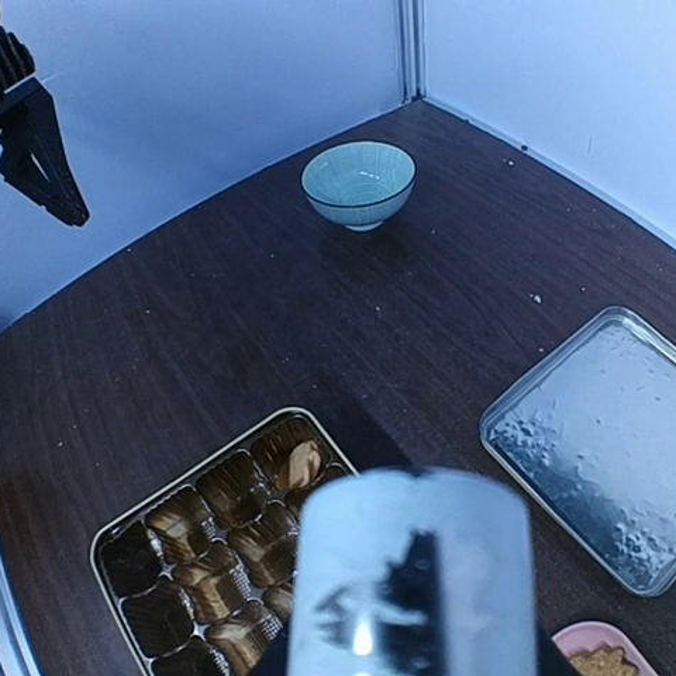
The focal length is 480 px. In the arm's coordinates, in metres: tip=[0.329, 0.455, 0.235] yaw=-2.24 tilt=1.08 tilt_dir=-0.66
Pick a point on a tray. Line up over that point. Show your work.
Tray: at (624, 440)
Spot straight below the gripper: (412, 590)
Offset right in the image: about 0.157 m
Offset up in the image: about 0.128 m
Image right, in the arm's axes = (cos(yaw), sin(yaw)) = (cos(-2.24), sin(-2.24)) = (-0.620, -0.784)
Image up, in the arm's axes = (-sin(yaw), cos(yaw)) = (0.784, -0.620)
Move = offset right * image right + offset up * image up = 0.157 * (-0.620, -0.784) + 0.128 * (0.784, -0.620) = (0.003, -0.202) m
Target = tip + move = (0.329, 0.455) + (0.003, -0.202) = (0.332, 0.253) m
Length of the move = sqrt(0.003^2 + (-0.202)^2) = 0.202 m
Lined up already (within 0.02 m)? 0.202 >= 0.02, so no
